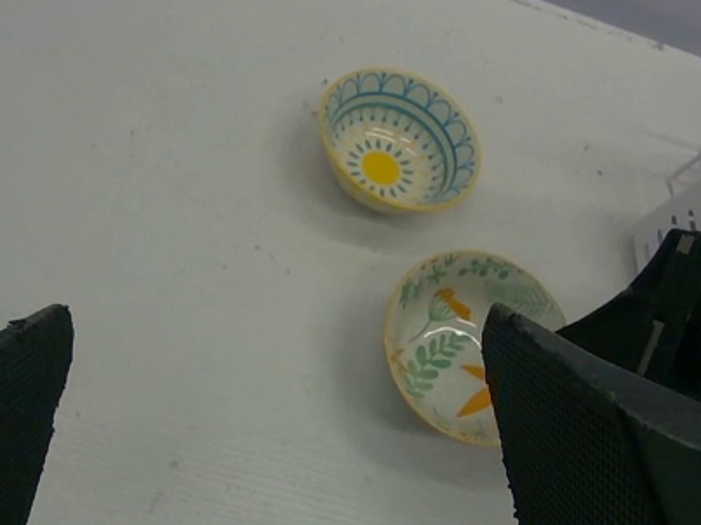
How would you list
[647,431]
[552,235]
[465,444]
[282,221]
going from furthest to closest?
[552,235] → [282,221] → [465,444] → [647,431]

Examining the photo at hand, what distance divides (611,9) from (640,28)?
0.045 meters

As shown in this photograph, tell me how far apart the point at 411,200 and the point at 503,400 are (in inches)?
14.96

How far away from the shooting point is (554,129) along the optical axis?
2.023 ft

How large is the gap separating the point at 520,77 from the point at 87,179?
403 millimetres

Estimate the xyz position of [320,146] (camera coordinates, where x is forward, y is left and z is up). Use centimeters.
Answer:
(52.5, 2.3, 9.0)

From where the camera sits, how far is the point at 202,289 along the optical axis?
0.440 meters

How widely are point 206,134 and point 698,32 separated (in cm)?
56.3

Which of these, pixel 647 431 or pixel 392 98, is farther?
pixel 392 98

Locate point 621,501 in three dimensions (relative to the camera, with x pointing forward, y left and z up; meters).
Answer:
(0.085, -0.033, -0.029)

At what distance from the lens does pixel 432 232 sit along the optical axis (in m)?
0.521

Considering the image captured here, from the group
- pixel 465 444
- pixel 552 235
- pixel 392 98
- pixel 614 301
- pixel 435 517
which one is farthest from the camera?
pixel 552 235

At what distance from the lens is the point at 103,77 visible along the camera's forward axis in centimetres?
49.1

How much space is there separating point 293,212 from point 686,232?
252mm

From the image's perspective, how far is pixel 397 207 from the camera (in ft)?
1.541

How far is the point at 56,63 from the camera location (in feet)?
1.588

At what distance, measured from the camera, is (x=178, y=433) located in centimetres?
39.5

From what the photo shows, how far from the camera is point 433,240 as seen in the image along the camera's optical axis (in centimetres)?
51.7

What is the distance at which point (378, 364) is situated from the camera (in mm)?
456

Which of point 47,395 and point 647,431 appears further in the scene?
point 47,395

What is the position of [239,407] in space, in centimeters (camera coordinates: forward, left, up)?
(41.2, 6.8, -8.8)

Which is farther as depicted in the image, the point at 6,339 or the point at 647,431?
the point at 6,339

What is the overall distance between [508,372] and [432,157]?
408mm
